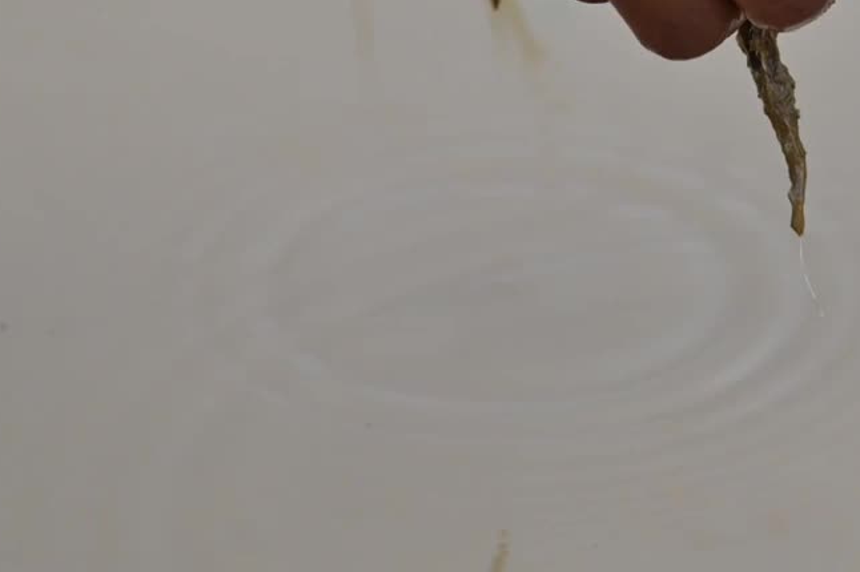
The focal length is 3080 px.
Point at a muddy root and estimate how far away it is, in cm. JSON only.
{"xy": [779, 111], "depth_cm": 65.1}
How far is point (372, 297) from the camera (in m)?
0.736
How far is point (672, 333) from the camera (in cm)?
72.1
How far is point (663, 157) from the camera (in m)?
0.782
